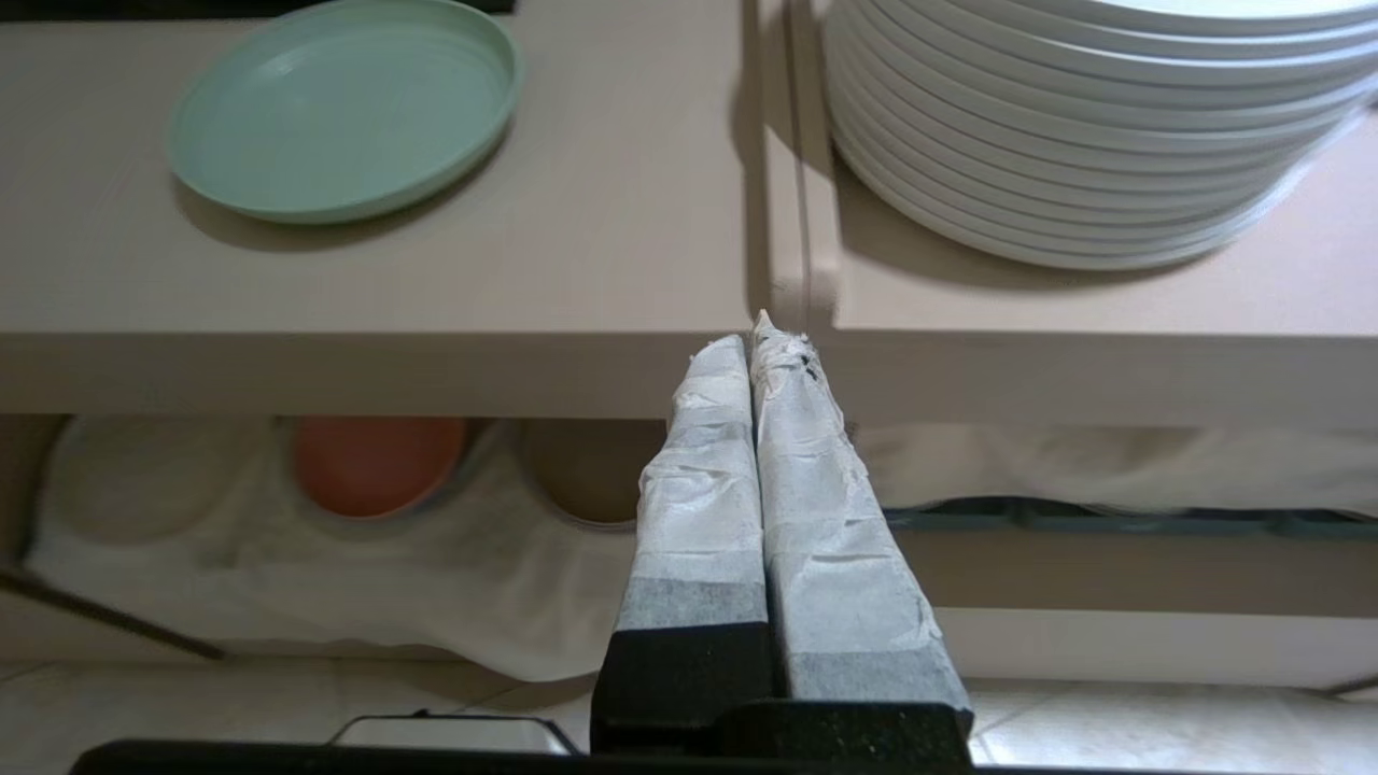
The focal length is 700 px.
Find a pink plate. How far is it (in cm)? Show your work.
Location: (376, 462)
Opposite edges: (294, 467), (451, 469)
Apparent size = √((451 − 294)² + (469 − 467)²) = 157 px
Real size ≈ 16.6 cm
Depth = focal length × real size / apparent size = 700 × 16.6 / 157 = 74.0 cm
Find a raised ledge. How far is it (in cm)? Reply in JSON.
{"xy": [1077, 291], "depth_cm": 30.9}
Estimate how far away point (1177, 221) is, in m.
0.288
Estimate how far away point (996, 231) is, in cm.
30.0
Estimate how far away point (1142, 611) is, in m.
0.715
